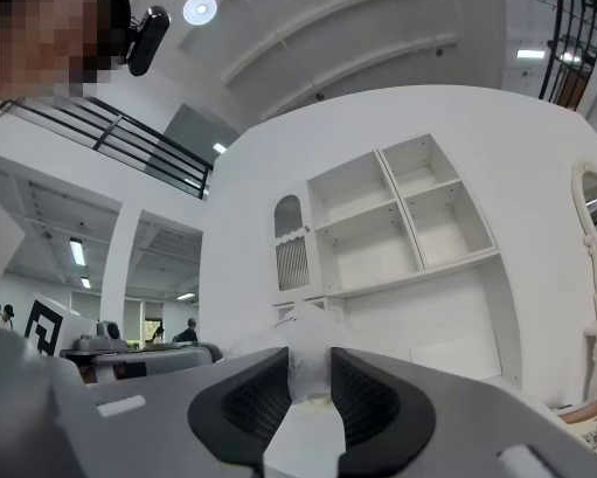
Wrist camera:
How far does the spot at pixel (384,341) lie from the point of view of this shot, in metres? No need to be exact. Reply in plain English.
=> The distance between the lens and the spot at pixel (384,341) is 0.70 m.
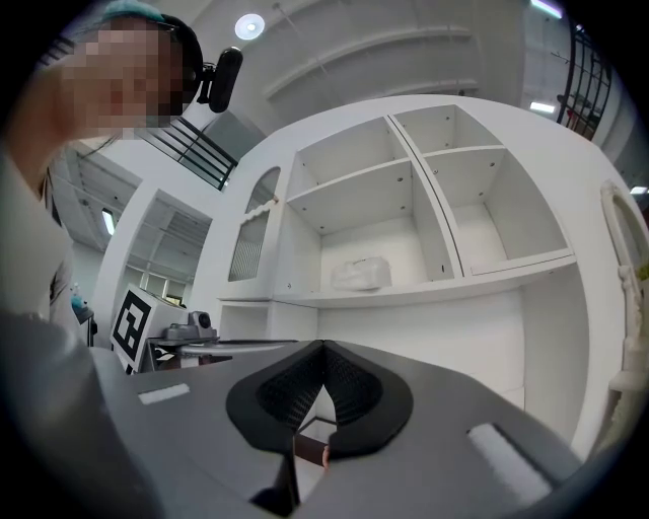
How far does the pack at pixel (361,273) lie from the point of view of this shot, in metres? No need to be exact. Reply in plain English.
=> The distance between the lens and the pack at pixel (361,273) is 0.27 m.
